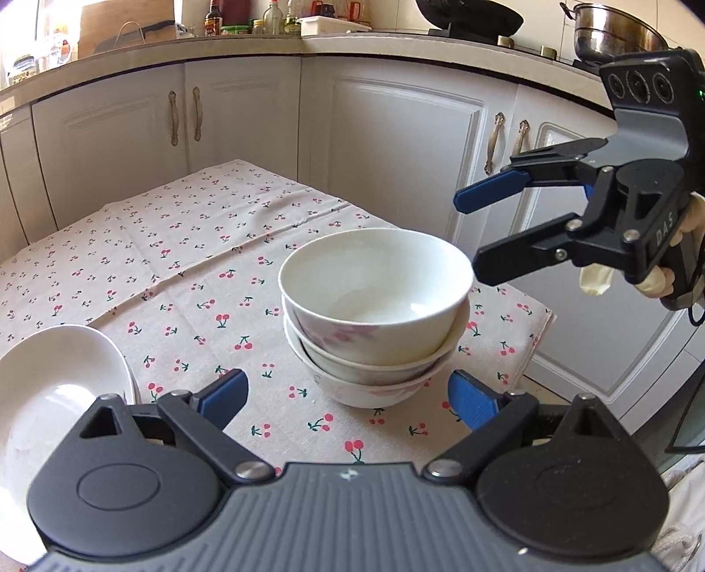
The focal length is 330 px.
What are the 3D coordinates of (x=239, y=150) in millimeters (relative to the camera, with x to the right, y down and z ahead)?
(-308, -410, 826)

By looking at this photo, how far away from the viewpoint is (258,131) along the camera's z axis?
0.836m

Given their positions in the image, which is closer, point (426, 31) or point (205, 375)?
point (205, 375)

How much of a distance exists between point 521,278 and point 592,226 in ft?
2.168

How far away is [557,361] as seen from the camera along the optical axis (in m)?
0.711

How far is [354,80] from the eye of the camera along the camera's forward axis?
2.396ft

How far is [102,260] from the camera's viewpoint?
31.9 centimetres

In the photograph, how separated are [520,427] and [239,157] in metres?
0.943

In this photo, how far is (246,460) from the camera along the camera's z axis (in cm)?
6.1

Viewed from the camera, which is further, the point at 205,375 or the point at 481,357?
the point at 481,357

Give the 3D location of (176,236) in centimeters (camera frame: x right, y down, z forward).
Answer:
(-21.8, -7.5, 36.8)

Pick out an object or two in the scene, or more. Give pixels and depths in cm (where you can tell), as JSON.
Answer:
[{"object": "cherry-print tablecloth", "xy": [176, 246], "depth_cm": 35.0}, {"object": "pot", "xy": [617, 31]}]

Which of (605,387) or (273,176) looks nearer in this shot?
(273,176)

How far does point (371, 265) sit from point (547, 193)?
0.539m

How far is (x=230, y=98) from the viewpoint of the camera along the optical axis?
708 mm

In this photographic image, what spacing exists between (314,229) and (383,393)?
0.856 ft

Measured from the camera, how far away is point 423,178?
2.484ft

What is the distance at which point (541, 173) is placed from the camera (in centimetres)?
17.9
